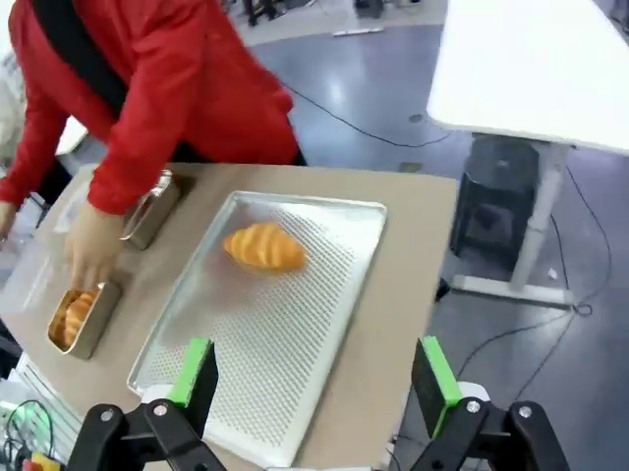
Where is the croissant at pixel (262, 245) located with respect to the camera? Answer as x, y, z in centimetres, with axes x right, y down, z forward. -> [-7.7, 0.5, 52.0]
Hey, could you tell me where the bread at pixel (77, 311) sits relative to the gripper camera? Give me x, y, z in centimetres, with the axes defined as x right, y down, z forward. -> [-46.7, 13.6, 57.9]
